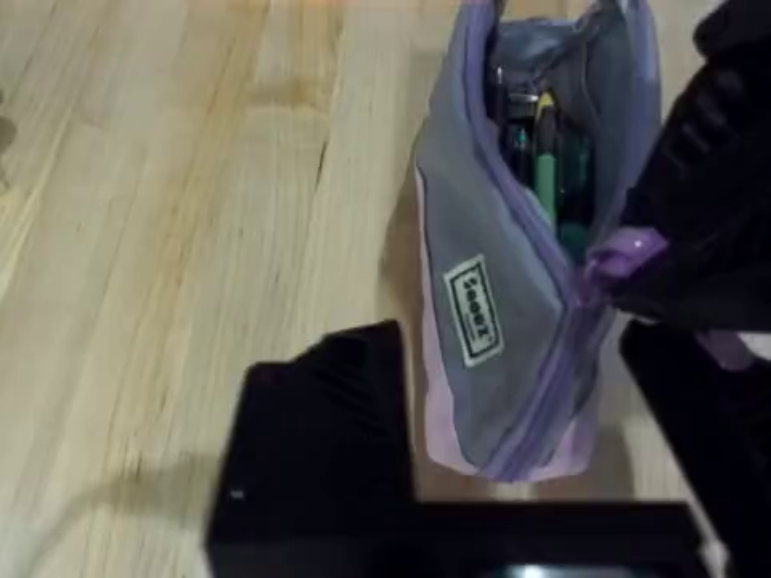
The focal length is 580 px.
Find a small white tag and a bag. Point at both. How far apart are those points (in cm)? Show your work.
Small white tag: at (471, 296), depth ≈ 21.4 cm
Bag: at (514, 331), depth ≈ 21.4 cm
Difference across the image ≈ 2.0 cm
Depth difference = 21.4 − 21.4 = 0.0 cm
Total distance = √(difference across the image² + depth difference²) = √(2.0² + 0.0²) = 2.0 cm
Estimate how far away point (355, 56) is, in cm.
34.5
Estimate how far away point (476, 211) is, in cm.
20.8
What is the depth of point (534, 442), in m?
0.209
